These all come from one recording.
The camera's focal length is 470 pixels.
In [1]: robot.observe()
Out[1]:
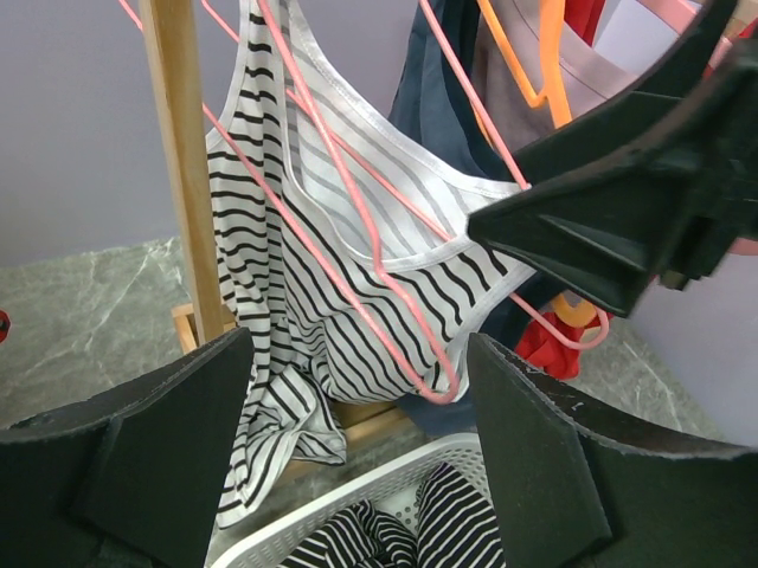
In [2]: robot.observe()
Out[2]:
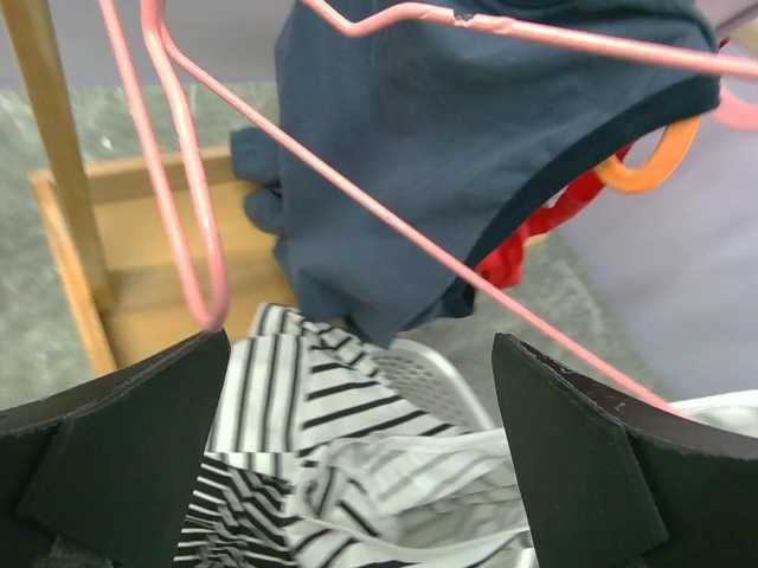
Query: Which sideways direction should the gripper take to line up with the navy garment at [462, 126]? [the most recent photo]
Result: Right.
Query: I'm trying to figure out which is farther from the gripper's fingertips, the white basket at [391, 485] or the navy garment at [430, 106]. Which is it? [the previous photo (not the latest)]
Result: The white basket.
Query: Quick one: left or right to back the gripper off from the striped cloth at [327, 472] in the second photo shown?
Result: Right.
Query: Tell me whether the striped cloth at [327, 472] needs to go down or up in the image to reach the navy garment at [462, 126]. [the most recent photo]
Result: Up.
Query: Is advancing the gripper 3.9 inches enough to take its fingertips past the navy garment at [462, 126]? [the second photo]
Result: No.
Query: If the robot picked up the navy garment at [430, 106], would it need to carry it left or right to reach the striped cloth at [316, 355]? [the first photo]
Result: Left.
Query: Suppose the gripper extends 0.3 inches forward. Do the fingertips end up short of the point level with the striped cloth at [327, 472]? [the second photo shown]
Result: Yes.
